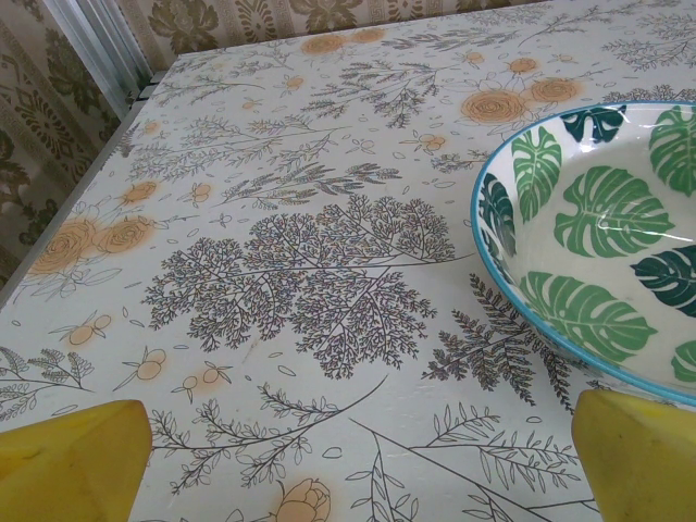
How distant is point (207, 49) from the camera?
0.43 metres

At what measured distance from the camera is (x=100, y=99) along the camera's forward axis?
417 mm

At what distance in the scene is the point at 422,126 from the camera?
27.1 centimetres

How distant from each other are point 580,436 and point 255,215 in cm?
19.4

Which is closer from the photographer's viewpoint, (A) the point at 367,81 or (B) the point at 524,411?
(B) the point at 524,411

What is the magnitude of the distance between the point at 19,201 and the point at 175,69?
17.9cm

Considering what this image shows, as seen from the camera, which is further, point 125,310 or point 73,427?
point 125,310

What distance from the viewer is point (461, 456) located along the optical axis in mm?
144

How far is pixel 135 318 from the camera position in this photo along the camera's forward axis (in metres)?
0.21

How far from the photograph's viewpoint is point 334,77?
0.33m

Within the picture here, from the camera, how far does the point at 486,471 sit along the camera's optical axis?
0.458ft

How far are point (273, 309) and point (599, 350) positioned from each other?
0.437 ft

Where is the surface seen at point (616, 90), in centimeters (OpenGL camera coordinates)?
(16.6, 10.7, -26.3)

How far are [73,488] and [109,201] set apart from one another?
244mm

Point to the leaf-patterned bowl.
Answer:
(511, 272)

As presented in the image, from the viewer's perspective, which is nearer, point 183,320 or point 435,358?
point 435,358

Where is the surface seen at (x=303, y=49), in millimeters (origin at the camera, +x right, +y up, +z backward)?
(-43, 190, -377)

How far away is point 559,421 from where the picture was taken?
0.15 metres
